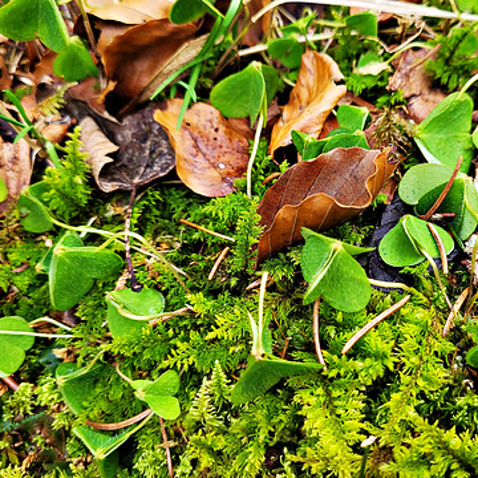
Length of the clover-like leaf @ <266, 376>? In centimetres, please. 2.8 centimetres
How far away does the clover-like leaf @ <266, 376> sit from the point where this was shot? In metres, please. 0.147 metres
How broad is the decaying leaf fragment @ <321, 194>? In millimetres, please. 24 millimetres
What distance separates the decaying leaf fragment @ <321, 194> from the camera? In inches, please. 6.2 inches
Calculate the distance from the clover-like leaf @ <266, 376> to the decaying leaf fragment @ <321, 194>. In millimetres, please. 58 millimetres
